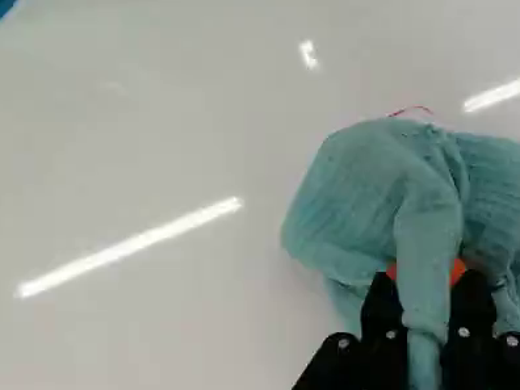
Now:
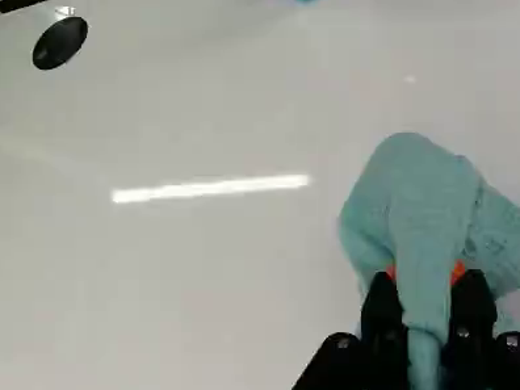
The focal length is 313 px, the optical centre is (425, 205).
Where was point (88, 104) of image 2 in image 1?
out of view
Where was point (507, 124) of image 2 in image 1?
[222, 98]
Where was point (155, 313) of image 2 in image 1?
out of view
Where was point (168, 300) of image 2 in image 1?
out of view
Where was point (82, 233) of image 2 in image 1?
out of view
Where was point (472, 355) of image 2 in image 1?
on the gripper
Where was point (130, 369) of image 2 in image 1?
out of view
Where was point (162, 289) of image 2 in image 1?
out of view
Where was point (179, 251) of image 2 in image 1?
out of view
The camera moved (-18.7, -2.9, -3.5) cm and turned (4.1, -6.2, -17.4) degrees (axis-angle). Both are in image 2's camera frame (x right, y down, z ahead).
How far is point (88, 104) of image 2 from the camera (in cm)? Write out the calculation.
Same point in image 1: out of view, so can't triangulate
Estimated depth ≈ 37.6 cm
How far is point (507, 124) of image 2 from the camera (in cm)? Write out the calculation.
Same point in image 1: (222, 98)
Lens distortion: small
Without the rotation = (222, 98) rotated by (-4.1, 6.2, 17.4) degrees = (305, 81)
Parallax in x = 305 - 507 = -202 px
Pixels from centre = 305 - 425 = -120 px
Depth = (focal length × move right - pixels from centre × move ahead) / parallax = (313 × (-18.7) - (-120) × (-3.5)) / (-202) = (-5853.1 - 420) / (-202) = -6273.1 / (-202) = 31.1 cm
